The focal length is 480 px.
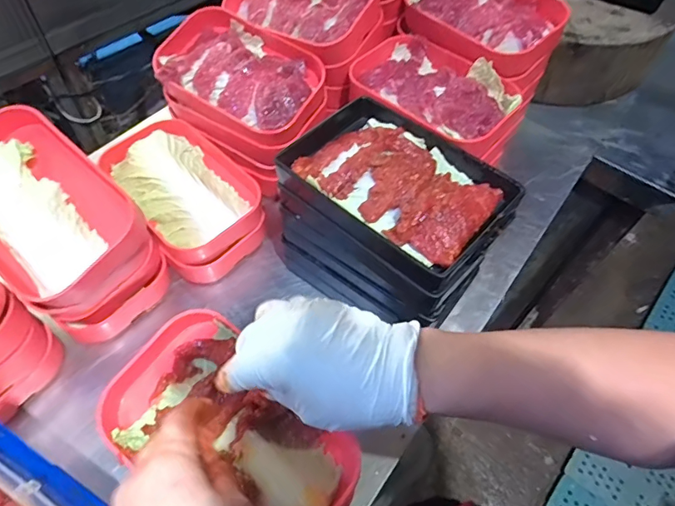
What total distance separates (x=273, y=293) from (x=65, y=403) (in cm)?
23.3

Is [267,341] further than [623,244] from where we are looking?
No

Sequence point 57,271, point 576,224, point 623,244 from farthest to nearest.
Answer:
1. point 623,244
2. point 576,224
3. point 57,271

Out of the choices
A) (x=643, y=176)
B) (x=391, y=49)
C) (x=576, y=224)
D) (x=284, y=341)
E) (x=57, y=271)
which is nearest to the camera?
(x=284, y=341)

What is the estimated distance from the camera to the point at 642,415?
0.27 metres

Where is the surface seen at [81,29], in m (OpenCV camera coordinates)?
(-0.608, -0.530, 1.127)

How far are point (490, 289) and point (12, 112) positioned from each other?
520 millimetres

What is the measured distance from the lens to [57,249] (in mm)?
417

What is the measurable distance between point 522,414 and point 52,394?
1.443ft

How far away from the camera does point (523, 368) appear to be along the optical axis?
0.908 feet

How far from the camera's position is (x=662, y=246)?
140.7cm

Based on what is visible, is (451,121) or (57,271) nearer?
(57,271)

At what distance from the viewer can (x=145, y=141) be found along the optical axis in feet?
1.85

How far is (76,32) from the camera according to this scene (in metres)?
1.11

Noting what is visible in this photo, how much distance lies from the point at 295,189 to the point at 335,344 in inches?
7.56

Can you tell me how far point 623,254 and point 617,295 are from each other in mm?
123

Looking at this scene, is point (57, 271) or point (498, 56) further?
point (498, 56)

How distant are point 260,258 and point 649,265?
1.31 meters

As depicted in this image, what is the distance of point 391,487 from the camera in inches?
45.23

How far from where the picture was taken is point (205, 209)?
527 millimetres

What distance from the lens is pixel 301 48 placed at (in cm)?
55.1

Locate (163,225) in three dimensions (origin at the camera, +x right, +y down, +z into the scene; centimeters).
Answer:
(-19.3, -3.0, 52.7)

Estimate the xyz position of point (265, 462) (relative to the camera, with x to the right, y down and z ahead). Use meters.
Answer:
(-0.054, 0.157, 0.357)
